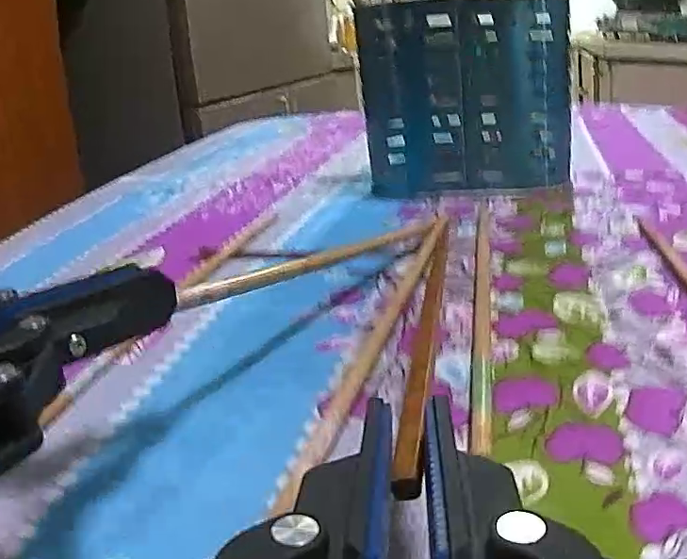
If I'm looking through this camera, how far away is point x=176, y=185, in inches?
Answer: ~21.3 in
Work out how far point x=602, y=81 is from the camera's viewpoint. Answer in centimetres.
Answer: ~167.8 cm
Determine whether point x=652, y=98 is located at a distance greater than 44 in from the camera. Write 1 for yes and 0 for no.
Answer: 1
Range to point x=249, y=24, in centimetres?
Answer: ~108.1 cm
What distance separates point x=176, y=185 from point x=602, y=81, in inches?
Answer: ~63.5 in
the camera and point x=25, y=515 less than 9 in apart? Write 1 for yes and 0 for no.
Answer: 1
